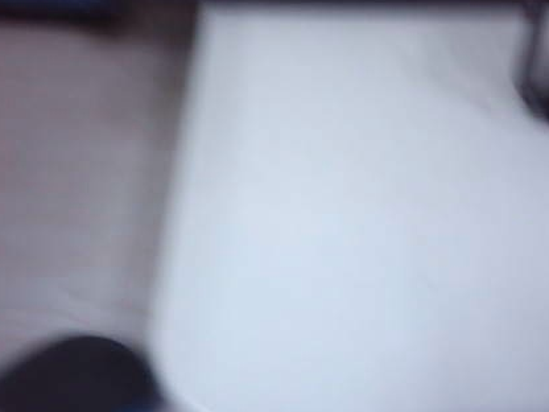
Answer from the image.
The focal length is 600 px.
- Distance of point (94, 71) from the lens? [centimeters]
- 47.3 cm
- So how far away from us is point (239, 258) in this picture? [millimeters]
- 275 mm
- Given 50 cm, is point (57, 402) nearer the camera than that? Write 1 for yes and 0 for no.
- 1
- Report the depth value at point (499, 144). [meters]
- 0.340 m
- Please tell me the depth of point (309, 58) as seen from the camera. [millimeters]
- 402 mm
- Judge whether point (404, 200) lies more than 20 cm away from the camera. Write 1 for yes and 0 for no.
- 1
